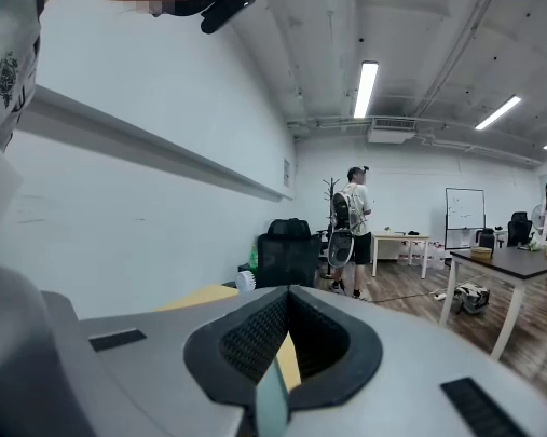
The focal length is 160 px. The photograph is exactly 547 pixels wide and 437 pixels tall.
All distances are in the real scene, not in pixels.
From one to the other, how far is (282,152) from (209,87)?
200.2 cm

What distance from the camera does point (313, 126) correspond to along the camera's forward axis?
315.3 cm

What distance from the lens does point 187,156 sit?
1.19 metres

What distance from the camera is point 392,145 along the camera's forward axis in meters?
3.13

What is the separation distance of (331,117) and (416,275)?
346.1 cm

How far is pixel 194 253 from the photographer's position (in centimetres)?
135.2

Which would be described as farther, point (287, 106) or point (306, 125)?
point (306, 125)

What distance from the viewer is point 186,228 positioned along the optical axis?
4.155 feet

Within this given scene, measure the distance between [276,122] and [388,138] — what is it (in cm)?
257.1

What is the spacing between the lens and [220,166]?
145.1 centimetres

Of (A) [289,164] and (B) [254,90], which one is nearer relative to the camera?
(B) [254,90]

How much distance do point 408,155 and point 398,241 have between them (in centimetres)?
207.5

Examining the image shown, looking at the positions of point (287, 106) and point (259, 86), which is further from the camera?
point (287, 106)

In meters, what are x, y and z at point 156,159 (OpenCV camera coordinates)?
(-0.812, -0.394, 0.967)

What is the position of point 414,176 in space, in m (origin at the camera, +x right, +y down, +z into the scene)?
(3.330, -0.958, 2.977)

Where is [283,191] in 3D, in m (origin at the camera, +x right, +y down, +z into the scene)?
(0.186, -0.527, 3.143)

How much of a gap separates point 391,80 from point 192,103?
314.4cm

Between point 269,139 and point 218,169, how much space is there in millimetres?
1208

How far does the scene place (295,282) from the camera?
1.16 m

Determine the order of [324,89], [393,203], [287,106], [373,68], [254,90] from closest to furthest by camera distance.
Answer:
[373,68], [254,90], [324,89], [287,106], [393,203]

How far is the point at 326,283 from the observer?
2.54 meters

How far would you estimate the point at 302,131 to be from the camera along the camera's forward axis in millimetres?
3530

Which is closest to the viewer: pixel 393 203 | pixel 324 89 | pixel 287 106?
pixel 324 89
